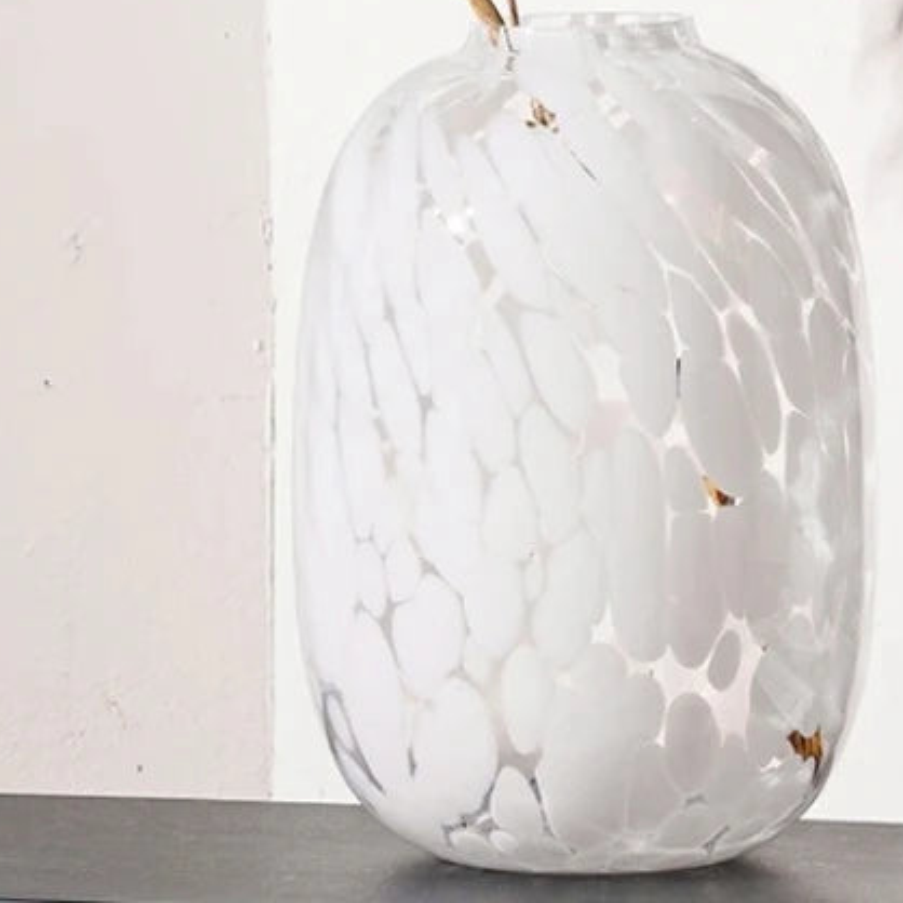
Question: between point (245, 91) and the white speckled glass vase which is further from camera
Answer: Point (245, 91)

Question: how far behind point (364, 262), depth-wise, is point (327, 109)? Answer in metres.
Answer: 0.48 meters

Question: So how far away from us is the vase neck in this picture? Answer in metres.
Answer: 1.31 meters

Question: Quick one: depth of the vase mouth opening? Answer in metres.
Answer: 1.32 meters

Question: camera to point (184, 325) distance pls
Answer in metres.
Answer: 1.79 meters

